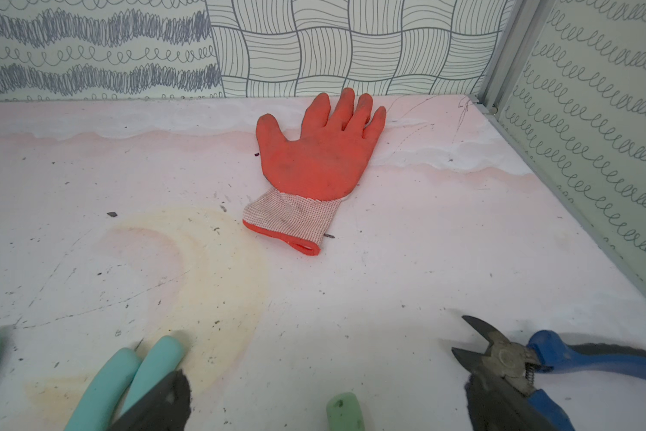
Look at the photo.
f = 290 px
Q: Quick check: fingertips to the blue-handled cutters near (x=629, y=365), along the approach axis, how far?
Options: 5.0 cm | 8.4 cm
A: 5.0 cm
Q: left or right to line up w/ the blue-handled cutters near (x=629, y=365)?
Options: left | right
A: right
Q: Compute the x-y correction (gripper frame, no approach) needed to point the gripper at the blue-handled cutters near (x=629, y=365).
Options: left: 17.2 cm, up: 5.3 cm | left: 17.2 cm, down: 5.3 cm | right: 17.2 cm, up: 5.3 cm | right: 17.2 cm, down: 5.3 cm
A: right: 17.2 cm, down: 5.3 cm
